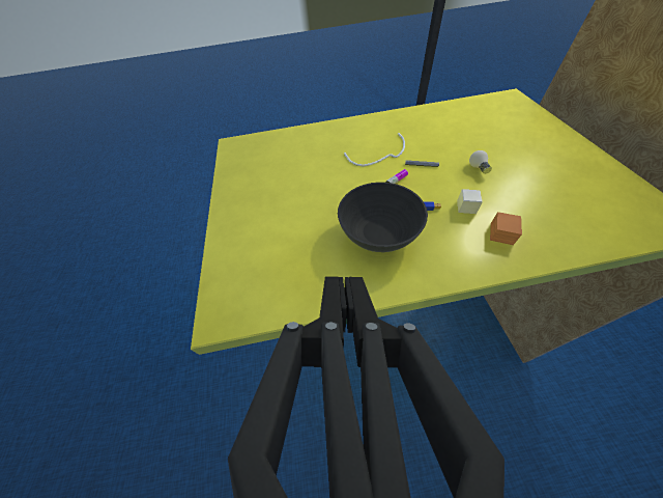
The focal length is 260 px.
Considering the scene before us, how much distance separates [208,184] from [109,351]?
45.79 inches

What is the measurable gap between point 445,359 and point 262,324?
982mm

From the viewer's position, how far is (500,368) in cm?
105.6

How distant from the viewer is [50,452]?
39.43 inches

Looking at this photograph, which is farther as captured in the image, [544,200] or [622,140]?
[622,140]

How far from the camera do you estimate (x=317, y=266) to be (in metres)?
0.425

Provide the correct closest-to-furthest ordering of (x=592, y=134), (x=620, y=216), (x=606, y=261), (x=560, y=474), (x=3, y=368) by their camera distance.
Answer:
(x=606, y=261), (x=620, y=216), (x=592, y=134), (x=560, y=474), (x=3, y=368)

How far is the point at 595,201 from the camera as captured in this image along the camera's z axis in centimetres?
46.1

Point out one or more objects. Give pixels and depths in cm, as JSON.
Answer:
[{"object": "bowl", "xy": [382, 216], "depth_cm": 47.0}, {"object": "bulb", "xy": [480, 161], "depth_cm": 51.1}, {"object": "block", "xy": [506, 228], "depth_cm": 40.7}, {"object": "battery", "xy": [398, 176], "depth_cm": 51.8}, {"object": "plug", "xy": [432, 205], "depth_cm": 47.0}, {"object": "cube", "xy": [469, 201], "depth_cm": 44.5}]

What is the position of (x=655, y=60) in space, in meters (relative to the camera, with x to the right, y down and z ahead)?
(0.637, -0.370, 0.520)

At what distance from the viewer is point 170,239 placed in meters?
1.606

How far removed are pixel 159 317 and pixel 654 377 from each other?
2.099 metres

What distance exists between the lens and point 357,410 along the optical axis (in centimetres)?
100.9

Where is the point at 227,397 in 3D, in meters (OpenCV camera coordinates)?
(-0.421, 0.601, 1.068)

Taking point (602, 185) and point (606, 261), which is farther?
point (602, 185)

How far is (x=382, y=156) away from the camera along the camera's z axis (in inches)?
22.95

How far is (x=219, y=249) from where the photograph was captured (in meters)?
0.460

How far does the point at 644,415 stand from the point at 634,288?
2.290 feet
